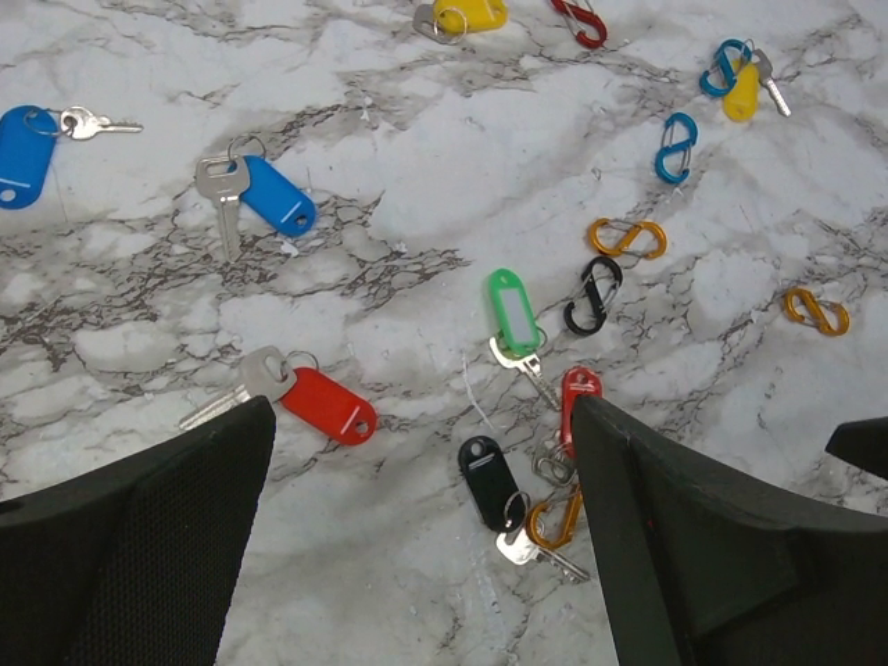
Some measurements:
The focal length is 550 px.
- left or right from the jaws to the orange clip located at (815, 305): right
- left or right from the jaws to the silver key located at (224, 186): left
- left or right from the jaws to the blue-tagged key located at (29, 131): left
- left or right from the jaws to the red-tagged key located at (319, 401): left
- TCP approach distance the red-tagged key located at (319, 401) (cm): 5.6
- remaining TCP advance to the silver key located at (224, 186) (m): 0.141
